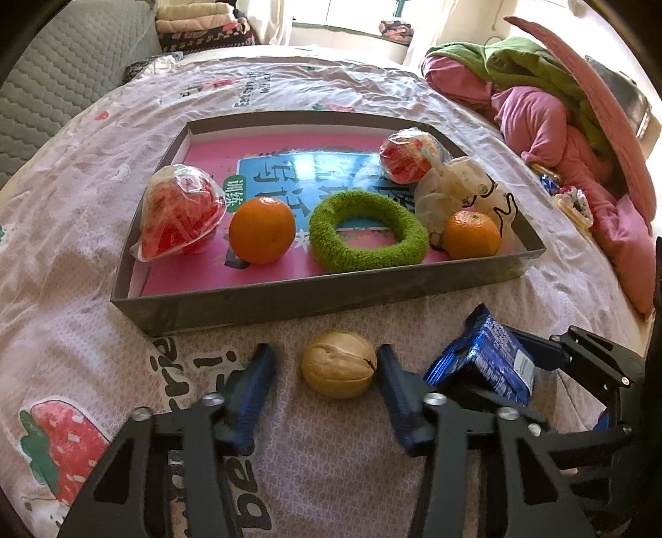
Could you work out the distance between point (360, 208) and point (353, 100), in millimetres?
about 345 millimetres
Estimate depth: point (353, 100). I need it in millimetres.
about 371 millimetres
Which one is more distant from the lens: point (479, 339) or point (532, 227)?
point (532, 227)
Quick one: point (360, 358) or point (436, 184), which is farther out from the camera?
point (436, 184)
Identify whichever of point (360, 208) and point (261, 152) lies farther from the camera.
point (261, 152)
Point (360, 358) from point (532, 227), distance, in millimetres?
about 197 millimetres
